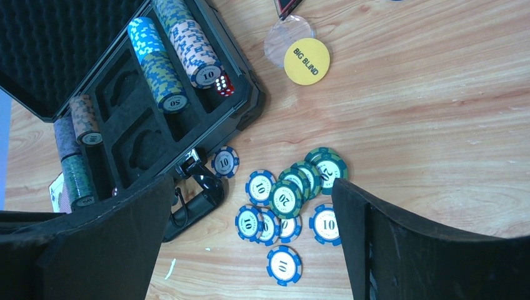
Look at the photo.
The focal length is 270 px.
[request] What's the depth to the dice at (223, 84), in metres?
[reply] Looks like 0.281 m.
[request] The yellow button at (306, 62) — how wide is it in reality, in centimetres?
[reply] About 4.6 cm, judging by the image.
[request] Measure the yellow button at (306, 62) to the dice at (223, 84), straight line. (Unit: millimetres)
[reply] Roughly 89 mm in a straight line.
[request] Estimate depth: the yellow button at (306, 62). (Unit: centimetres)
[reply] 27.7 cm from the camera.
